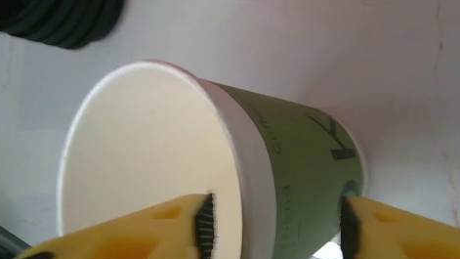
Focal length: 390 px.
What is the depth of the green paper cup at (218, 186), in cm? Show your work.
Real span ≈ 9.8 cm
Opposite edges: (77, 112), (324, 242)
Apparent span = √((324 − 77)² + (242 − 112)²) = 279 px
Depth = focal length × real span / apparent span = 390 × 9.8 / 279 = 13.7 cm
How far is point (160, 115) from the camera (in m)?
0.144
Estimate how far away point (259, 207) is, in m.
0.093
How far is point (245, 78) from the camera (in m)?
0.232
